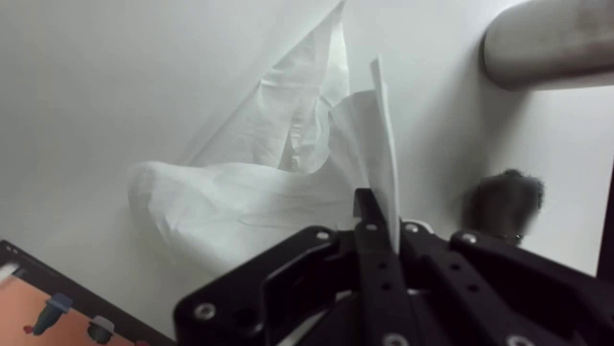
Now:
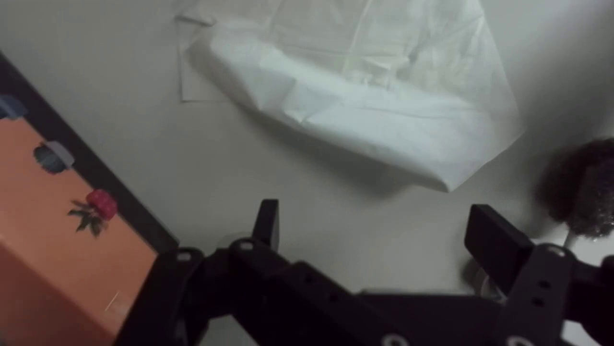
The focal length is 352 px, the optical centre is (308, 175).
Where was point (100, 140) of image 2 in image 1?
[126, 299]
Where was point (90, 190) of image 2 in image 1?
[132, 344]
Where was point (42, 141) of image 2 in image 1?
[89, 320]
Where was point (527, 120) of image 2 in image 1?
[435, 180]
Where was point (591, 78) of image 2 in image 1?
[466, 139]
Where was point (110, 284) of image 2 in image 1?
out of view
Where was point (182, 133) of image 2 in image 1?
[188, 273]
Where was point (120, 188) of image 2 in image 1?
[151, 332]
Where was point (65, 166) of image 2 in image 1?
[110, 334]
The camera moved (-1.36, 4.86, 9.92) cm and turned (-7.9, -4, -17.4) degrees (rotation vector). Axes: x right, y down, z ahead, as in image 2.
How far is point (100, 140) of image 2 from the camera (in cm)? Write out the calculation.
Same point in image 1: (126, 299)
Lens distortion: small
With the camera's turn undone = (126, 299) rotated by (7.9, 4, 17.4) degrees = (141, 192)
Shift in y = 192 - 140 = 52 px
Pixels from centre = 192 - 175 = 17 px
Depth = (focal length · move down - pixels from centre · move ahead) / shift = (352 · 4.86 - 17 · 9.92) / 52 = (1710.72 - 168.64) / 52 = 1542.08 / 52 = 29.7 cm
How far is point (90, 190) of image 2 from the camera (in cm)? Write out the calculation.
Same point in image 1: (132, 344)
Lens distortion: small
With the camera's turn undone = (132, 344) rotated by (7.9, 4, 17.4) degrees = (136, 233)
Shift in x = 136 - 90 = 46 px
Pixels from centre = 136 - 308 = -172 px
Depth = (focal length · move right - pixels from centre · move ahead) / shift = (352 · (-1.36) - (-172) · 9.92) / 46 = (-478.72 - (-1706.24)) / 46 = 1227.52 / 46 = 26.7 cm
